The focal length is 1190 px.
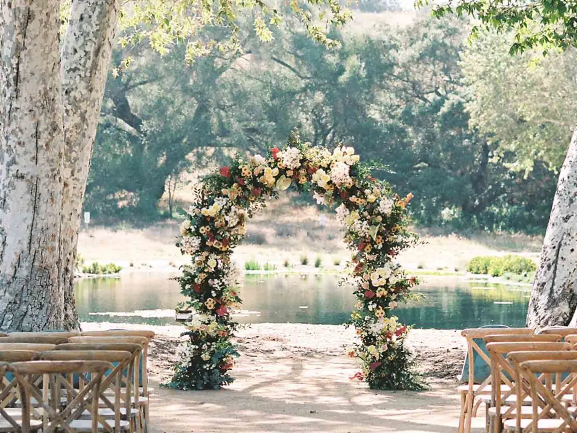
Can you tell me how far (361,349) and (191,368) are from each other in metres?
1.76

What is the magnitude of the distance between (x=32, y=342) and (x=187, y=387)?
4847 millimetres

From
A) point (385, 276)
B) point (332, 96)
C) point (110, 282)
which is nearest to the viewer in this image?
point (385, 276)

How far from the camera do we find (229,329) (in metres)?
12.2

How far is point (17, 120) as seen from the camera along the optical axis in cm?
1075

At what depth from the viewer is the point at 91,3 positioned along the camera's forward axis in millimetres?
11327

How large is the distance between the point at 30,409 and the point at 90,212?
4341 centimetres

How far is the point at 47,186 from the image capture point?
10896 millimetres

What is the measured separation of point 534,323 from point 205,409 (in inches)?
175

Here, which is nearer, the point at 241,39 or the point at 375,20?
the point at 241,39

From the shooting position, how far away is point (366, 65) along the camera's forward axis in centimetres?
5345

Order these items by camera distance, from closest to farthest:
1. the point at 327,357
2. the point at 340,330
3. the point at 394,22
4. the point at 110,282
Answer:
the point at 327,357 < the point at 340,330 < the point at 110,282 < the point at 394,22

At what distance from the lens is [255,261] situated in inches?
1598

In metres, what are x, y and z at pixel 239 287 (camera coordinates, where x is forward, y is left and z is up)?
(12.06, 0.49, -0.71)

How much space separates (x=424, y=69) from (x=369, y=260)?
145 feet

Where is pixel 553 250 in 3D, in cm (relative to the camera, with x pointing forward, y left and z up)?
(1344, -299, -39)

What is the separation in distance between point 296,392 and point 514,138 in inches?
1232

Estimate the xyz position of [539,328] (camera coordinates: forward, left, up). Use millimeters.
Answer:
(8352, -1761, -787)

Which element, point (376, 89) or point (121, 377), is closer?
point (121, 377)

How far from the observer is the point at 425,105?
5337 cm

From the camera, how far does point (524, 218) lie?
161ft

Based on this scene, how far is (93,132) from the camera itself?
38.6 ft
